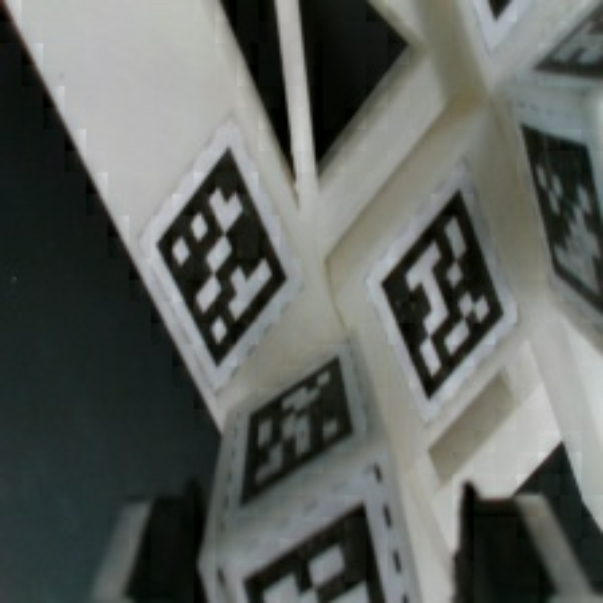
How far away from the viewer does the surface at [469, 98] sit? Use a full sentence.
From the lens, the surface at [469, 98] is about 9.2 cm away.

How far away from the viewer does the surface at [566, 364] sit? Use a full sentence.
From the lens, the surface at [566, 364] is about 10.5 cm away.

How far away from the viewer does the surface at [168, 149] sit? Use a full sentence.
From the lens, the surface at [168, 149] is about 8.7 cm away.

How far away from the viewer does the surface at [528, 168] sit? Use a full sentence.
From the lens, the surface at [528, 168] is about 8.6 cm away.

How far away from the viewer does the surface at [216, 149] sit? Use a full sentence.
From the lens, the surface at [216, 149] is about 8.7 cm away.

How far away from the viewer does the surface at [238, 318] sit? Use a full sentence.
From the lens, the surface at [238, 318] is about 9.4 cm away.

